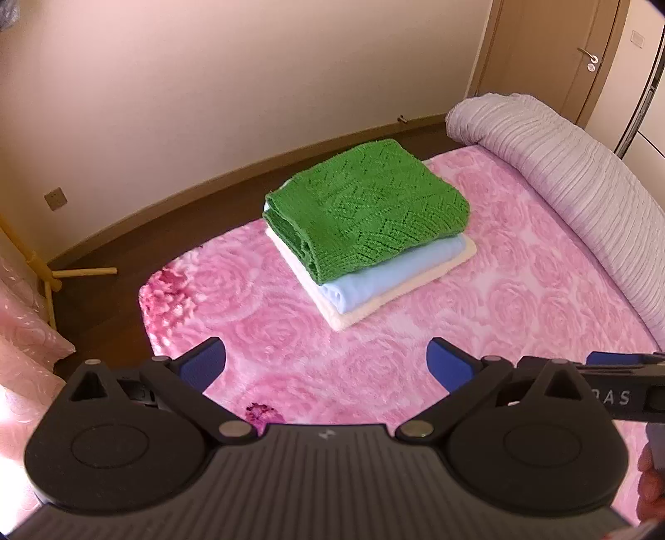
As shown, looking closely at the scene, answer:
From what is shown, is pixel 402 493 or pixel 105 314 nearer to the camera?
pixel 402 493

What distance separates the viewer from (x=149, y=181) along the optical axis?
112.3cm

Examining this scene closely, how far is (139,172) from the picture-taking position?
1.06 m

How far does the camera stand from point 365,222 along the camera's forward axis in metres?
0.41

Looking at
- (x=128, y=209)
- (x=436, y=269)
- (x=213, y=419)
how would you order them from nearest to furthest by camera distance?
(x=213, y=419) → (x=436, y=269) → (x=128, y=209)

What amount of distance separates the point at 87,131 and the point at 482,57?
219.4 centimetres

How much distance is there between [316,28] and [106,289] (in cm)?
140.2

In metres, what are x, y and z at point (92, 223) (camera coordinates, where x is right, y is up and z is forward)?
(-1.072, 0.200, 1.054)

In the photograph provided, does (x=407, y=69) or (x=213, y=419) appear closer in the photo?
(x=213, y=419)

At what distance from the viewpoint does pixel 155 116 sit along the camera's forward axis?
36.55 inches

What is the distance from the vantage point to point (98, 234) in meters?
1.10

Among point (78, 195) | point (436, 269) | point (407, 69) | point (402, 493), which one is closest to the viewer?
point (402, 493)

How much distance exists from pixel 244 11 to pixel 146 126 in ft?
1.83

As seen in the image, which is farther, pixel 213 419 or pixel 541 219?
pixel 541 219

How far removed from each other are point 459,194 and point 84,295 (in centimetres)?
144.3

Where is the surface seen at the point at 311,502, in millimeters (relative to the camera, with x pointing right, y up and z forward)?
(-4, -40, 42)

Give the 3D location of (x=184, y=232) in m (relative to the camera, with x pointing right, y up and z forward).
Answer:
(-0.668, 0.161, 1.263)

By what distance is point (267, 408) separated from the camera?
15.09 inches

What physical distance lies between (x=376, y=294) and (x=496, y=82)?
77.93 inches

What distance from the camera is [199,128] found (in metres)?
1.09

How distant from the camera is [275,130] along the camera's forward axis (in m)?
1.32

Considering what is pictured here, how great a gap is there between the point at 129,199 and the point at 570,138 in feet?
5.52

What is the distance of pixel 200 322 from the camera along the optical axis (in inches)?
17.19
